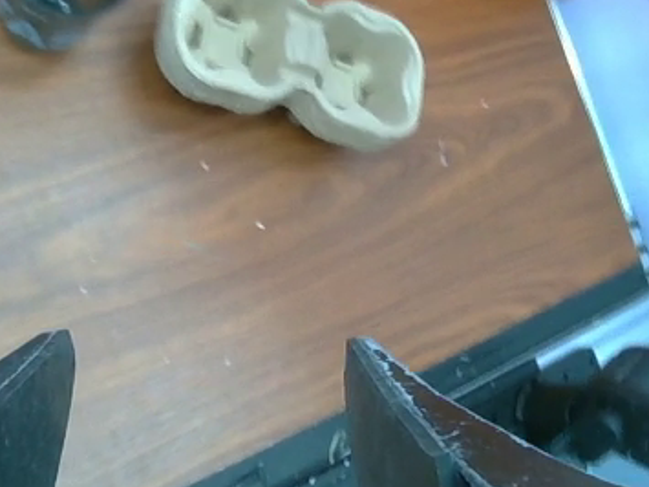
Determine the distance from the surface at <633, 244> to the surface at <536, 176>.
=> 15.5 centimetres.
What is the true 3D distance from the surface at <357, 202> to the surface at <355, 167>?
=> 3.1 centimetres.
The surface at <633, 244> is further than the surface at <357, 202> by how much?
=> 19.4 centimetres.
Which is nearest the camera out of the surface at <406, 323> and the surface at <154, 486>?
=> The surface at <154, 486>.
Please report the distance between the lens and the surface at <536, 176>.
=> 75.5 centimetres.
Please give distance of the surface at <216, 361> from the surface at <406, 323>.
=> 18.3 centimetres.
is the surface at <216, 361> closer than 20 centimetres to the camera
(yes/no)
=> No.
